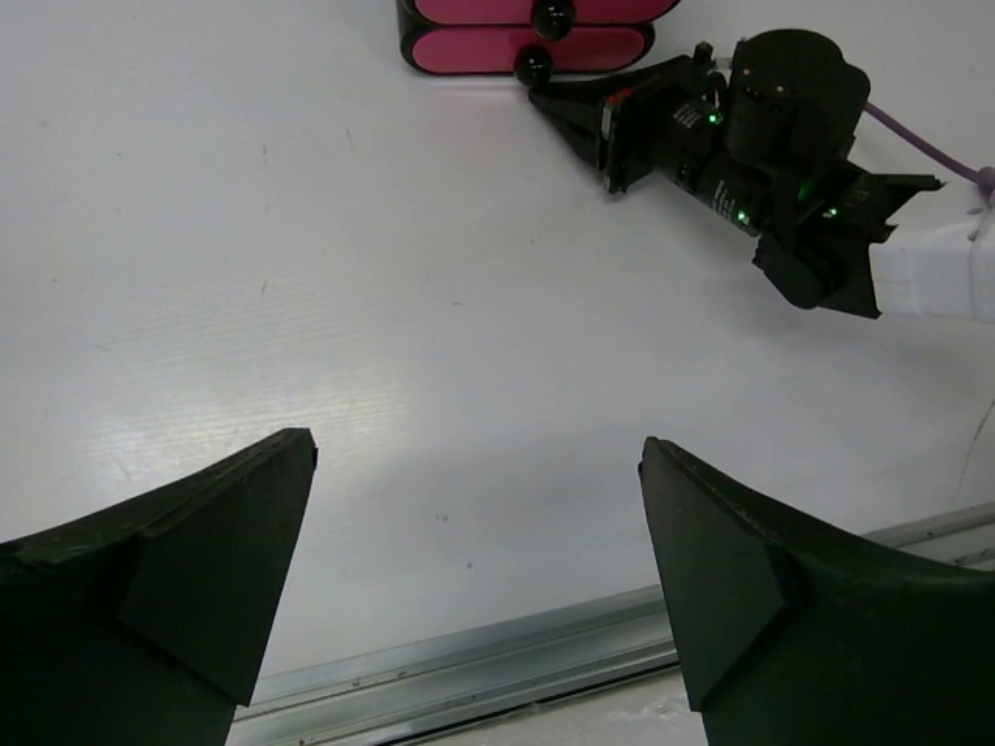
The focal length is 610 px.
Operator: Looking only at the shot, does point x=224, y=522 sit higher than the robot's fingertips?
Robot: no
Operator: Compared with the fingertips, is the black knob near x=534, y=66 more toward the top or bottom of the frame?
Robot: top
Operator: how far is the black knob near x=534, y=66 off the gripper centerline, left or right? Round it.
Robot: 3 cm to the right
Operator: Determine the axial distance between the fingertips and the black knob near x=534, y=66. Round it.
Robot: 39 cm
